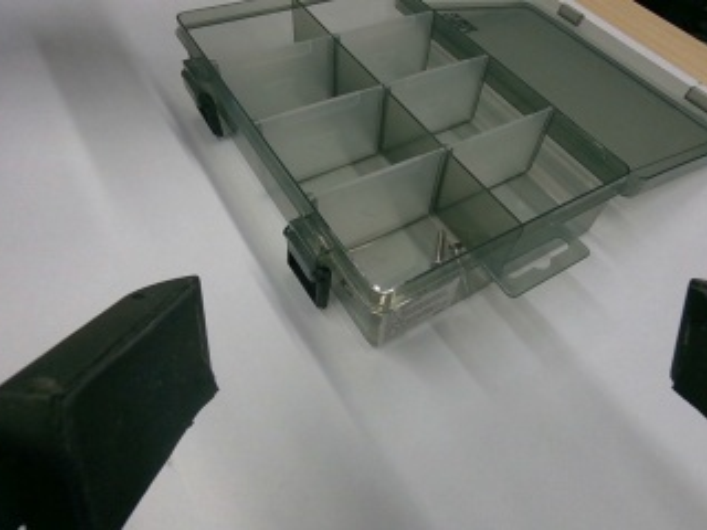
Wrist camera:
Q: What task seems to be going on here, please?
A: The gripper seems to be positioned to put something into or take something out of a container, though it isn't clear which.
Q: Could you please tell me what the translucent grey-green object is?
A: It is a plastic organizer box with divided compartments and an open lid.
Q: I'm trying to tell which is farther from the camera, the point at 237,241 or the point at 367,45.
A: The point at 367,45 is farther.
Q: farther from camera: the spot near 425,299 or the point at 646,144?
A: Looks like the point at 646,144.
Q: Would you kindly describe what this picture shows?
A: An open, translucent plastic box with several compartments sits on a white surface, with the dark fingers of a gripper visible at the left and right edges.
